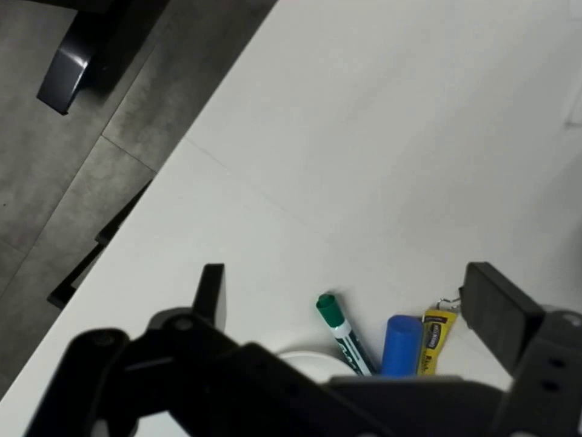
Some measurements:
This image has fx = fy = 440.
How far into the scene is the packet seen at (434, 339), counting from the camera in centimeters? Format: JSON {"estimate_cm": 39.0}
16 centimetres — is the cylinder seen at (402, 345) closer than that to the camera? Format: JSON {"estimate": false}
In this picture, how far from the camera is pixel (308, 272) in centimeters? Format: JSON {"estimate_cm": 37.7}
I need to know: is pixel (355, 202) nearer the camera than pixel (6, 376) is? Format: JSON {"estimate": true}
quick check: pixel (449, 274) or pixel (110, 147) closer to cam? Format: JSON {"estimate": "pixel (449, 274)"}
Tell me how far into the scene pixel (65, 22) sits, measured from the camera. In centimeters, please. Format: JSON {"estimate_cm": 106.6}
